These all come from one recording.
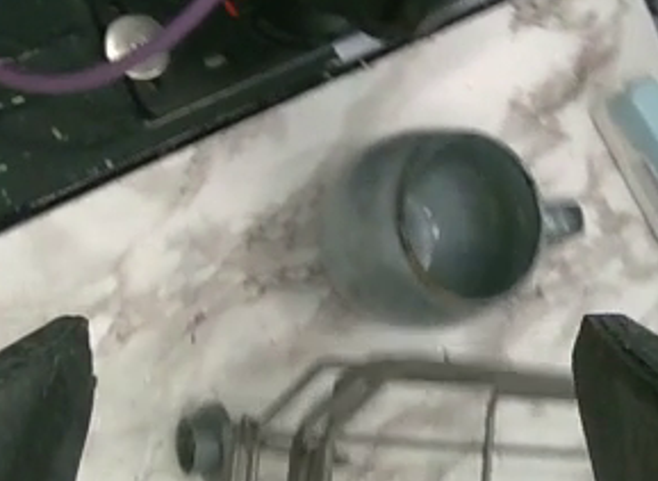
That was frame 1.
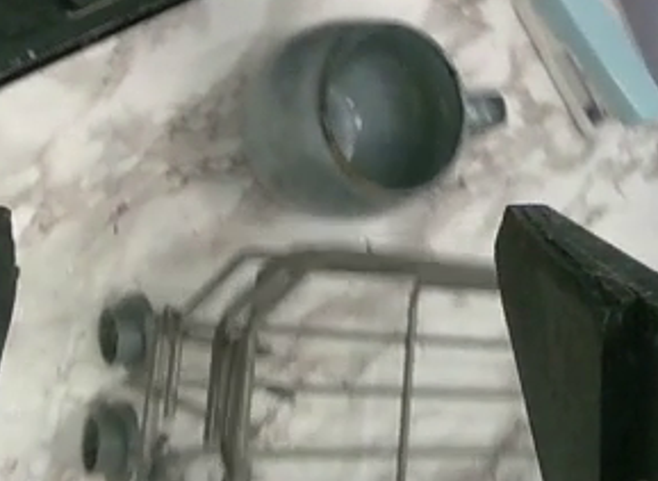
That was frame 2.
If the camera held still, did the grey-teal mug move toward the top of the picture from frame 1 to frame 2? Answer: yes
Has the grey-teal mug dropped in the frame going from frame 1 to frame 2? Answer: no
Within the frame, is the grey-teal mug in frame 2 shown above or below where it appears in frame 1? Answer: above
